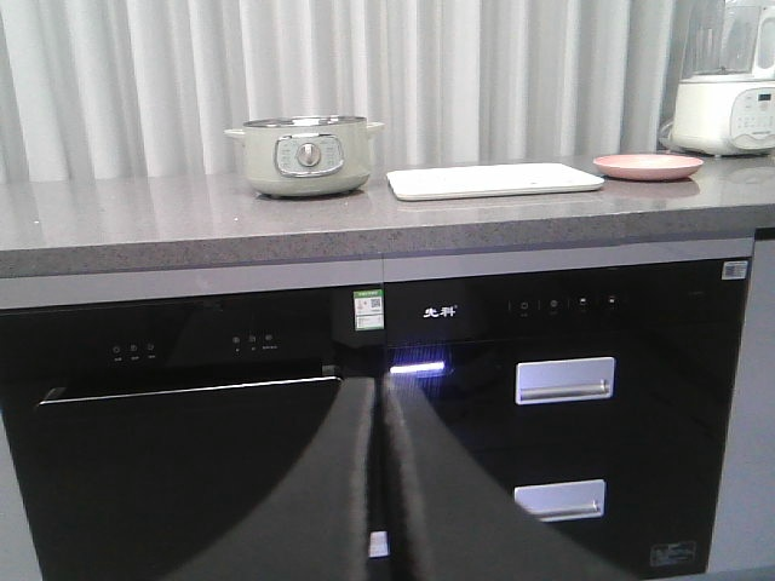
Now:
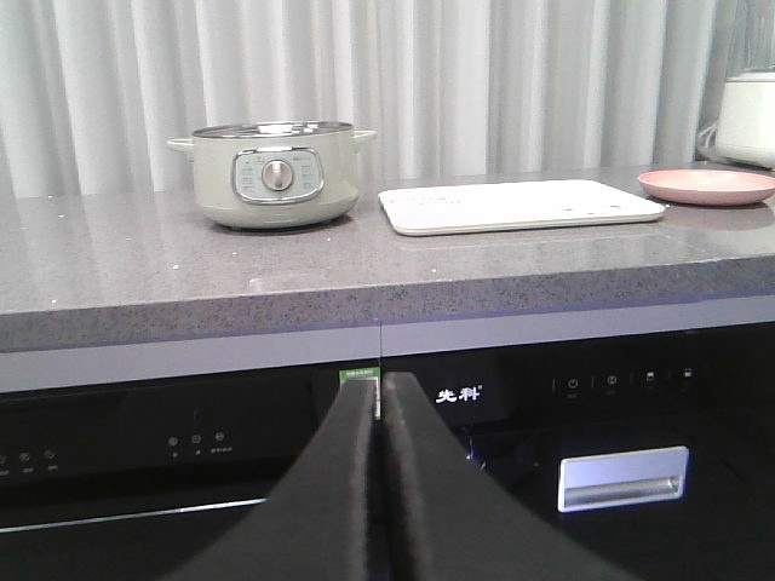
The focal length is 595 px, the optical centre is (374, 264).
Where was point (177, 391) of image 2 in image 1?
[239, 303]
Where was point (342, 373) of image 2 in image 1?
[355, 293]
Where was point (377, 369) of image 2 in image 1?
[380, 291]
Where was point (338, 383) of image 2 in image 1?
[352, 300]
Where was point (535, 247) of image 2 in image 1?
[500, 208]
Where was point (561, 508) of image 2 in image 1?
[518, 402]
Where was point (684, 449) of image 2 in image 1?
[612, 359]
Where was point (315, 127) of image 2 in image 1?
[336, 120]
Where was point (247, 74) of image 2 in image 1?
[281, 78]
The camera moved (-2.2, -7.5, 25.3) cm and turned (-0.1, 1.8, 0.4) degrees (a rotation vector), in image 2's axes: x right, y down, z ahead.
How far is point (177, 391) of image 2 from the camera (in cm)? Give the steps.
In image 1: (239, 303)
Lens distortion: small
Without the rotation = (239, 303) rotated by (0.1, -1.8, -0.4) degrees = (219, 303)
Parallax in y = 303 - 391 = -88 px
Pixels from centre = 303 - 264 = 39 px
Depth = (focal length * move down - pixels from centre * move ahead) / parallax = (595 * (-7.5) - 39 * 25.3) / (-88) = (-4462.5 - 986.7) / (-88) = -5449.2 / (-88) = 61.9 cm
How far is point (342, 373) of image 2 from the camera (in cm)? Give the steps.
In image 1: (355, 293)
Lens distortion: small
Without the rotation = (355, 293) rotated by (0.1, -1.8, -0.4) degrees = (336, 292)
Parallax in y = 292 - 373 = -81 px
Pixels from centre = 292 - 264 = 28 px
Depth = (focal length * move down - pixels from centre * move ahead) / parallax = (595 * (-7.5) - 28 * 25.3) / (-81) = (-4462.5 - 708.4) / (-81) = -5170.9 / (-81) = 63.8 cm
